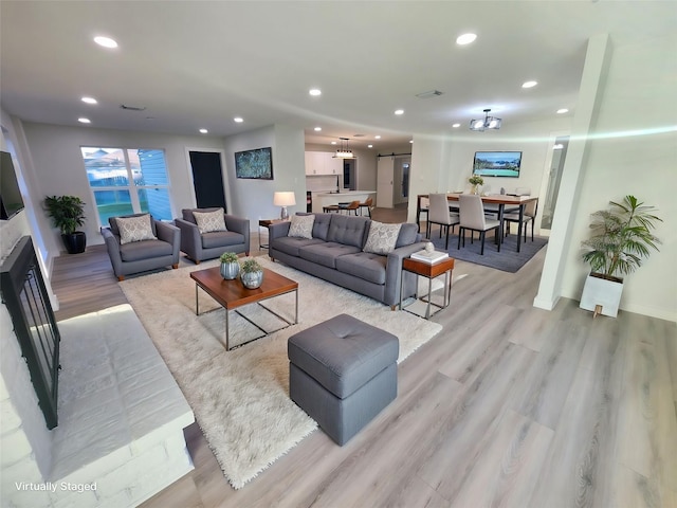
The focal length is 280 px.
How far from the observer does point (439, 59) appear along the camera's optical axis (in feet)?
9.12

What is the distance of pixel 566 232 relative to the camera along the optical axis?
2826 millimetres

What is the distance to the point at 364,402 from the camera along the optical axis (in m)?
1.58

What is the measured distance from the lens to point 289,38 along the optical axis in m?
2.33

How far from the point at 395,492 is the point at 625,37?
12.7 feet

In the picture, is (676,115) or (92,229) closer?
(676,115)

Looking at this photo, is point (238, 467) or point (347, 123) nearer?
point (238, 467)

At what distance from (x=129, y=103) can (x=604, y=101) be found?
19.1ft

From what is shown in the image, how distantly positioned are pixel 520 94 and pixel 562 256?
8.41 feet

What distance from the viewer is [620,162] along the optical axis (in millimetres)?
2812

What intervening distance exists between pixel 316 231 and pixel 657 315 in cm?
392

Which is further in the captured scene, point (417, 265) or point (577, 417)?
point (417, 265)

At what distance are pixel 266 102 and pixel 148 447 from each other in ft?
14.0

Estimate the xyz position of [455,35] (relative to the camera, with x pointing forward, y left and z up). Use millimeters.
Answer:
(2314, -950, 1776)

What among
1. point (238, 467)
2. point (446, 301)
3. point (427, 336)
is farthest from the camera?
point (446, 301)

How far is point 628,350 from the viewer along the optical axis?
2.33 m

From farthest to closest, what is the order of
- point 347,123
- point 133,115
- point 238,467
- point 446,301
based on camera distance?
point 347,123 → point 133,115 → point 446,301 → point 238,467

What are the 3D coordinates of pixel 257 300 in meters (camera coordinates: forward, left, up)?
(2.41, 0.69, -0.39)

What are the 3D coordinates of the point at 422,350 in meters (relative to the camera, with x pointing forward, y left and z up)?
(2.34, -0.69, -0.80)

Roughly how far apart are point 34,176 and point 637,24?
852 centimetres

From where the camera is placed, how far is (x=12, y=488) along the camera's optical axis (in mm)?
1009

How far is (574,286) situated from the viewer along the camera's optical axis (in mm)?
3244

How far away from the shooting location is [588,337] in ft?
8.27
